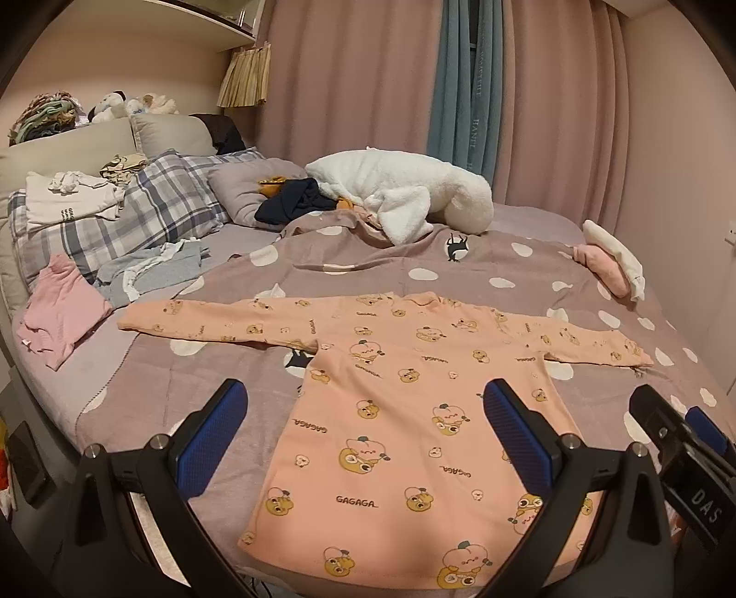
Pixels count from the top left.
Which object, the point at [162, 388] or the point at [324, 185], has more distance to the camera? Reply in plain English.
The farther one is the point at [324, 185].
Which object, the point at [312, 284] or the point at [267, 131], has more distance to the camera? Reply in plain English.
The farther one is the point at [267, 131].
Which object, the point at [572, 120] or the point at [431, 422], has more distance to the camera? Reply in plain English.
The farther one is the point at [572, 120].
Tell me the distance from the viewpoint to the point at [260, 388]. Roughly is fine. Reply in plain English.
Looks like 292 mm.
